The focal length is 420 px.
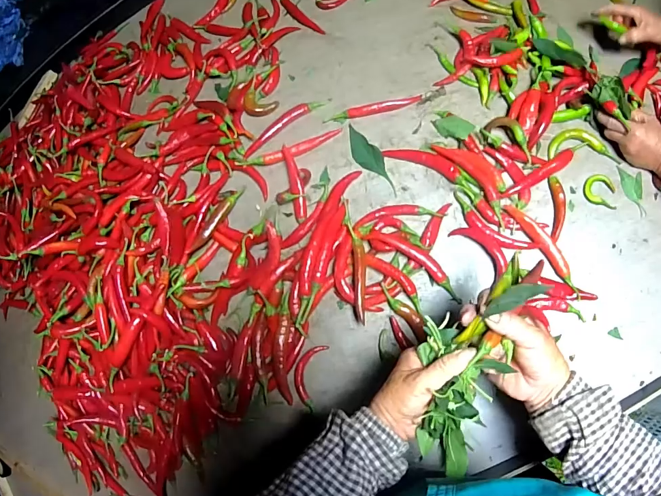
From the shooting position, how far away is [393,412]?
0.369m

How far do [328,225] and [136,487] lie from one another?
56.8 cm

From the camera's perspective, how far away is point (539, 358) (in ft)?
1.117

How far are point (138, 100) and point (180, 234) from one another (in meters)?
0.371

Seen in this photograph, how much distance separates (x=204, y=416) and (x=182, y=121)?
0.502m

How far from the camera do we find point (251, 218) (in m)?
0.643

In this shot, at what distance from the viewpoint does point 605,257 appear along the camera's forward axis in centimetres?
51.1

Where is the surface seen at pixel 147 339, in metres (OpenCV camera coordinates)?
(-0.283, 0.130, 0.583)

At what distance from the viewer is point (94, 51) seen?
2.667 ft

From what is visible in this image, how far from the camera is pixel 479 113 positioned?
1.937 ft

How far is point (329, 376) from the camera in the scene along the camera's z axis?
1.905 ft

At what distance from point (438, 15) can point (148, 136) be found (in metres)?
0.574

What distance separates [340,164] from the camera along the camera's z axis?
635 millimetres

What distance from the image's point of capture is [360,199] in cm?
61.6

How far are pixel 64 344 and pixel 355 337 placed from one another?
50.8 cm

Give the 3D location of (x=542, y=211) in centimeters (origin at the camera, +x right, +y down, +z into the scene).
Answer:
(30.0, -5.7, 54.5)

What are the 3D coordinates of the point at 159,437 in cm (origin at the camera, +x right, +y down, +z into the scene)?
(-29.3, 29.7, 59.7)

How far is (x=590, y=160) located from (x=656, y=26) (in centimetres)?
26.6
